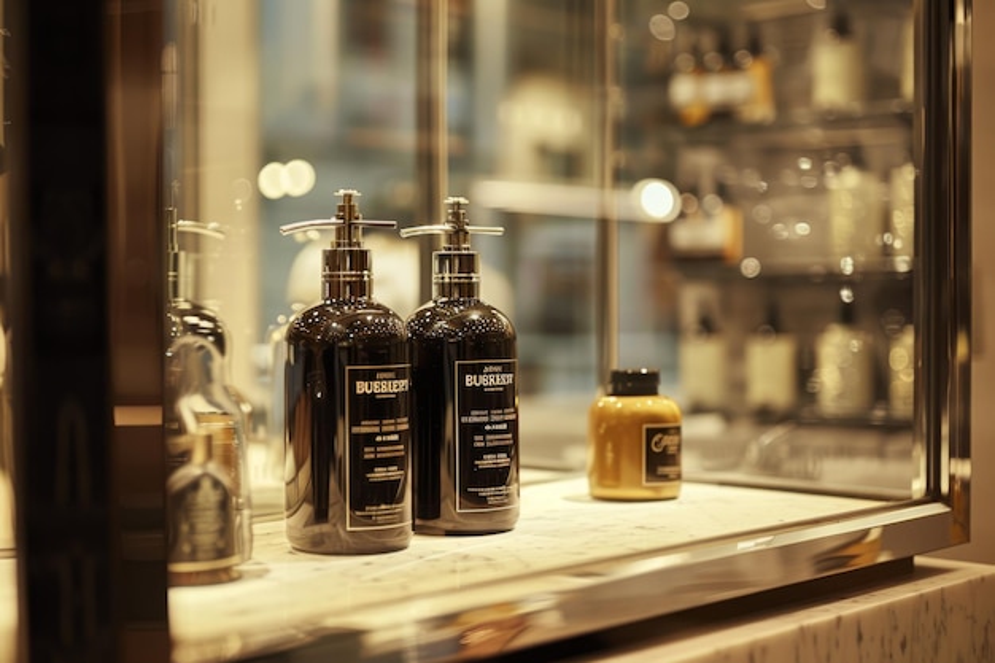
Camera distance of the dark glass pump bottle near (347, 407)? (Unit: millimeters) 1170 millimeters
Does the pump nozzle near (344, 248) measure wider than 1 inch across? yep
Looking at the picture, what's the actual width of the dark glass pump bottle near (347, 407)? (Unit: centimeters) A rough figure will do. 7 centimeters
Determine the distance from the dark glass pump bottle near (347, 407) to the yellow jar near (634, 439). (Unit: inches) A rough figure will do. 13 inches
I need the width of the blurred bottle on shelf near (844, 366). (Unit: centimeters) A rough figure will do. 7 centimeters
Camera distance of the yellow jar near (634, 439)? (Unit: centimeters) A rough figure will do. 143 centimeters
